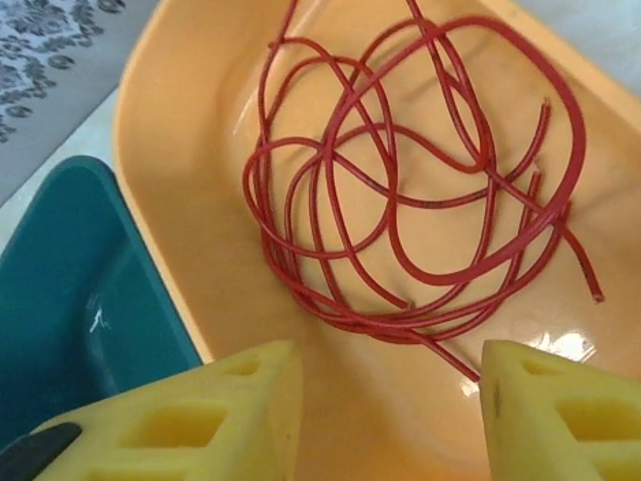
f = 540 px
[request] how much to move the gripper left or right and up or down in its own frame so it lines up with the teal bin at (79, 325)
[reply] 19.8 cm left, 17.0 cm down
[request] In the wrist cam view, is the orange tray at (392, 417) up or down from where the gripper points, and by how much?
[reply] 11.5 cm down
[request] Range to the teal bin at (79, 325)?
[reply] 34.2 cm
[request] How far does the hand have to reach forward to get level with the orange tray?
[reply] 8.3 cm
